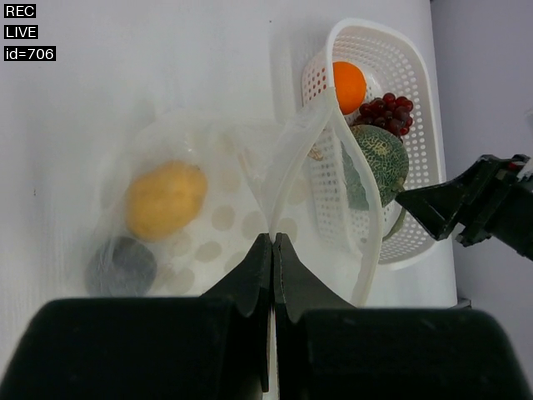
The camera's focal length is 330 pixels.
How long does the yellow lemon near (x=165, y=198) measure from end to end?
9.9 centimetres
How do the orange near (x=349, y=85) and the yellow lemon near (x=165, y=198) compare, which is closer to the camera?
The yellow lemon
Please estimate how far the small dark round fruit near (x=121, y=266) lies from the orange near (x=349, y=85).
37.7 centimetres
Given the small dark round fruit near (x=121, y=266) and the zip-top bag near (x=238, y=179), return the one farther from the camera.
The zip-top bag
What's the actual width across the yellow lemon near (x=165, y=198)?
6.9 centimetres
